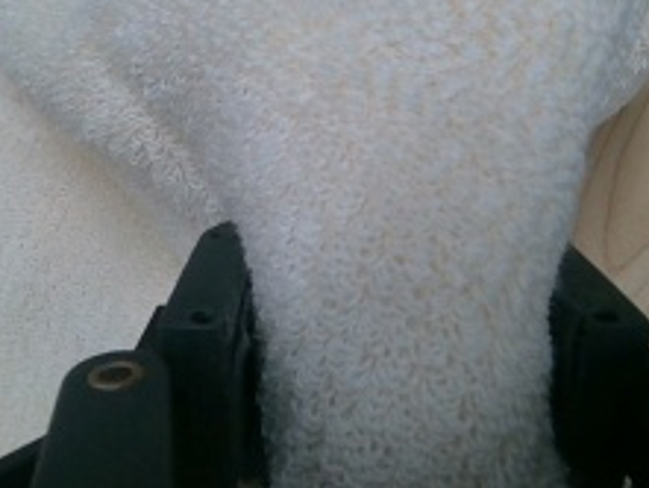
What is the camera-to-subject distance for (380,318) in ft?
0.282

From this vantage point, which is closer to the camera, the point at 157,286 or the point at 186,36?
the point at 186,36

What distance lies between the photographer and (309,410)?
8.5cm

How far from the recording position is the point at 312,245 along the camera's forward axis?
9.1 centimetres

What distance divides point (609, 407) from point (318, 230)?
44mm

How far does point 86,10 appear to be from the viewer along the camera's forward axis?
0.156 m

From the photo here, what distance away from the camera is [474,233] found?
8.7 centimetres

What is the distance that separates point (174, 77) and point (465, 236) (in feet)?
0.234

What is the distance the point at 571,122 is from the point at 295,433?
59mm

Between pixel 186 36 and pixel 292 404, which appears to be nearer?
pixel 292 404

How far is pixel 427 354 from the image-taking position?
0.276 ft

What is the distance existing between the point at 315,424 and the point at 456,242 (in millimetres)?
31

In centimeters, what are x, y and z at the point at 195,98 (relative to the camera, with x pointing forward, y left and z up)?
(12.2, 2.5, 2.8)

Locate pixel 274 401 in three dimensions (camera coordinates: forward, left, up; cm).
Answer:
(8.8, 0.7, -2.2)

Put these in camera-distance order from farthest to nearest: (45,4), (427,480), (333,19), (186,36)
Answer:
(45,4)
(186,36)
(333,19)
(427,480)

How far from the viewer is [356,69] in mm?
97

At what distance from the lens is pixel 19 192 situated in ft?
0.615

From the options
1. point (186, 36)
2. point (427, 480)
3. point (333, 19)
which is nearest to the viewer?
point (427, 480)

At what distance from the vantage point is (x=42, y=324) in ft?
0.593

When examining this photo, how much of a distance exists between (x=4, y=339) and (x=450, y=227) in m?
0.146

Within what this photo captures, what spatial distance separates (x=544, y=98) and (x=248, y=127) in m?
0.047

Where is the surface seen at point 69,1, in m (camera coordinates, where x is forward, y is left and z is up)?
(0.160, 0.065, 0.062)

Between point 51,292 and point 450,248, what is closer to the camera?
point 450,248
